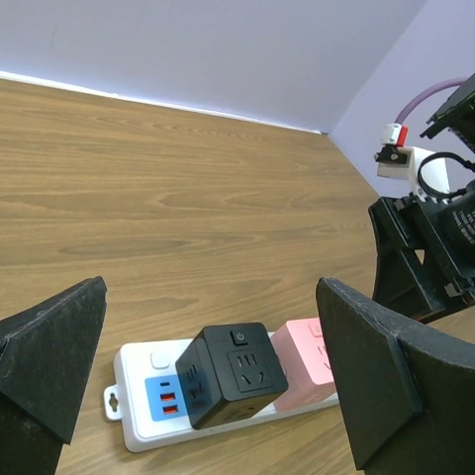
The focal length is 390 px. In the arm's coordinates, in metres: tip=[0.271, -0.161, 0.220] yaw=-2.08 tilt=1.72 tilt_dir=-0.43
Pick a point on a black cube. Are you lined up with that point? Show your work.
Black cube: at (234, 373)
Spot straight below the gripper: (92, 466)
Offset right in the image ≈ 0.071 m
Offset up in the image ≈ 0.045 m
Image right, in the arm's axes = (cos(yaw), sin(yaw)) = (cos(-2.08), sin(-2.08)) = (-0.487, -0.873)
Image up, in the arm's axes = (-sin(yaw), cos(yaw)) = (0.873, -0.487)
Move = offset right × image right + offset up × image up = 0.071 × (-0.487, -0.873) + 0.045 × (0.873, -0.487) = (0.005, -0.084) m
Target = tip + move = (0.271, -0.161) + (0.005, -0.084) = (0.276, -0.245) m
Distance to move = √(0.005² + (-0.084)²) = 0.084 m
Lined up (within 0.02 m)? 0.084 ≥ 0.02, so no
